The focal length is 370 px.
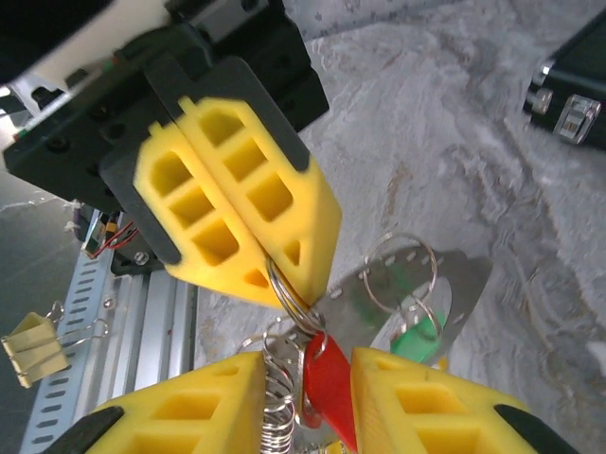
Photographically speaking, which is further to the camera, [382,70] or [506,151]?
[382,70]

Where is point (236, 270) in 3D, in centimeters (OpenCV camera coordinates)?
(-1.8, 1.2, 9.8)

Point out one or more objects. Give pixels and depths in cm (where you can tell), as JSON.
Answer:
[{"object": "green key", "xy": [416, 339]}, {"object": "flat metal tag", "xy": [458, 278]}, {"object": "red key", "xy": [327, 378], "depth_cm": 10.5}]

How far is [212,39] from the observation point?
0.121 m

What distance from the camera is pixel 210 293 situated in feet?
1.097

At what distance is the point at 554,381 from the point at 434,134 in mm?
256

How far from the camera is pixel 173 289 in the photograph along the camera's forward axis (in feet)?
1.137

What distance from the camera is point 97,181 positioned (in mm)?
126

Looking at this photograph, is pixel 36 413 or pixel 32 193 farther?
pixel 32 193

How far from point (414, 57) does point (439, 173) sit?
0.711ft

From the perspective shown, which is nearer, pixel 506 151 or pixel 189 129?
pixel 189 129

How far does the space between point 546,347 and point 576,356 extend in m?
0.017

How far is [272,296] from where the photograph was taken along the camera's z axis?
9.8 cm

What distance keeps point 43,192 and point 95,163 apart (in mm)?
445

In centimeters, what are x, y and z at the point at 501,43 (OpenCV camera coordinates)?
(25.3, -23.6, 47.0)

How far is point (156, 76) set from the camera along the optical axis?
4.09 inches

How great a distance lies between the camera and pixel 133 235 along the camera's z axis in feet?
1.230

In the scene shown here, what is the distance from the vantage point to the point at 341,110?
45.5 centimetres
